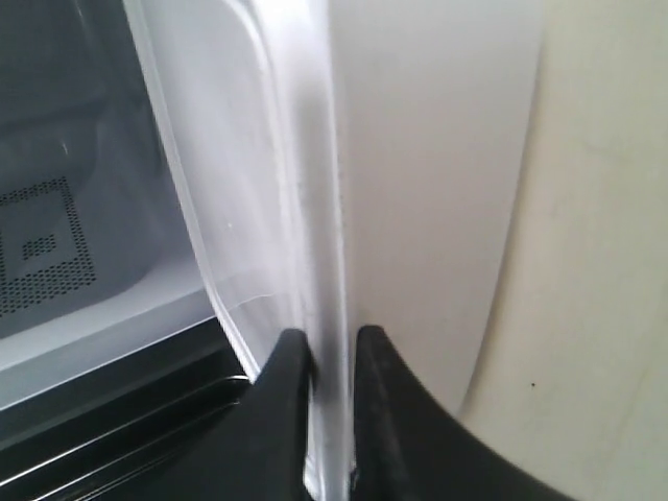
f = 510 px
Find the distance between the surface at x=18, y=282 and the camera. 33.0cm.
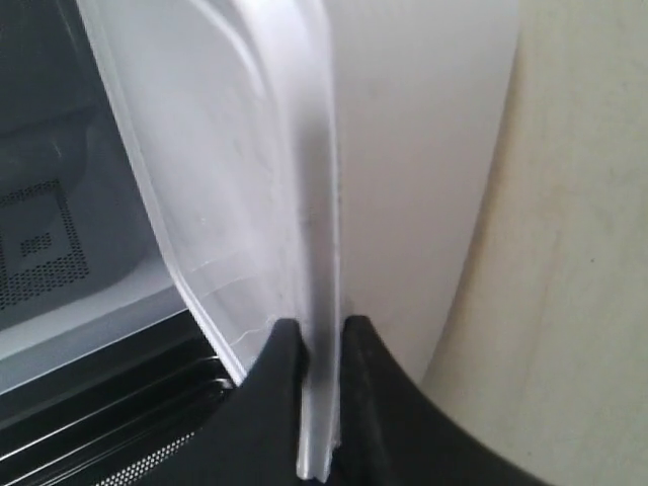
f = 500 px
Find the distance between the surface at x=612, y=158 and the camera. 10.1cm.
